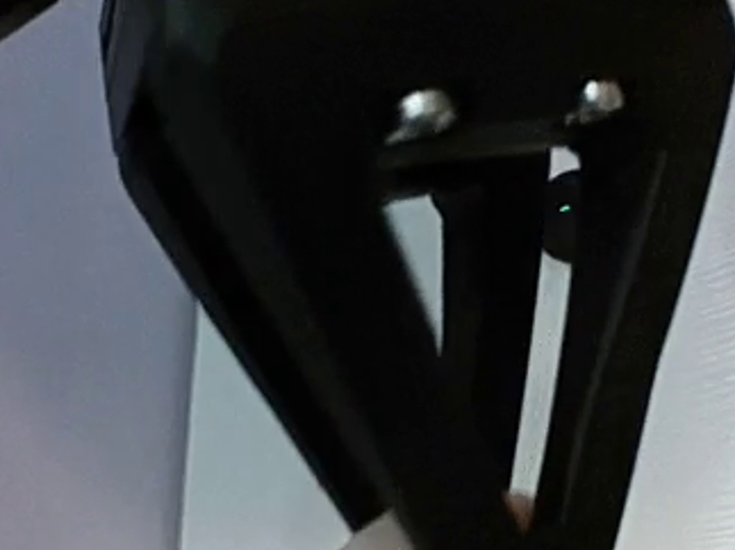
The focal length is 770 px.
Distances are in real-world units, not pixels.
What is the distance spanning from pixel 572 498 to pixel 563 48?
0.051m

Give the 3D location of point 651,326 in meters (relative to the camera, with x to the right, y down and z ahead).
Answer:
(0.034, 0.006, 0.088)

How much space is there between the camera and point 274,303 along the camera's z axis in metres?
0.074

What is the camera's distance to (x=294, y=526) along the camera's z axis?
472mm

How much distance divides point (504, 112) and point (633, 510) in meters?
0.304

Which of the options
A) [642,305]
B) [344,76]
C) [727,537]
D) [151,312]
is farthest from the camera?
[151,312]

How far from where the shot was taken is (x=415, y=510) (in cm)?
7.9

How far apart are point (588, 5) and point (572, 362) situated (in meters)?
0.041

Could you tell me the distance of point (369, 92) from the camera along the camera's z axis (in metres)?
0.066

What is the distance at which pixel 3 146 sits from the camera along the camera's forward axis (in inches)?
21.19

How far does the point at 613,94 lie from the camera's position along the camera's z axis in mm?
78

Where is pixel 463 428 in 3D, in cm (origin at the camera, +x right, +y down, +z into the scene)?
(1.0, 1.6, 7.9)

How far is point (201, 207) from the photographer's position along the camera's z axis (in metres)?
0.102

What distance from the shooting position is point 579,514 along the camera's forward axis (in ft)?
0.287

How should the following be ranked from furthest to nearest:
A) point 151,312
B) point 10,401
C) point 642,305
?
1. point 151,312
2. point 10,401
3. point 642,305

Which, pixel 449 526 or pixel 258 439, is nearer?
pixel 449 526

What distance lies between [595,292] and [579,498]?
0.081 ft

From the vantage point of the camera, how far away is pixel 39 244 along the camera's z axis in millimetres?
540

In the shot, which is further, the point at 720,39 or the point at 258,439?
the point at 258,439

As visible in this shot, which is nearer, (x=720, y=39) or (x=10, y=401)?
(x=720, y=39)

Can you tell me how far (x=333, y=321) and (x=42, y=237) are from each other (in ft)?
1.736

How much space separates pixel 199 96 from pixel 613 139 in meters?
0.049

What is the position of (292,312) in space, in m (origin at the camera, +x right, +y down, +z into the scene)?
(-0.007, 0.004, 0.073)
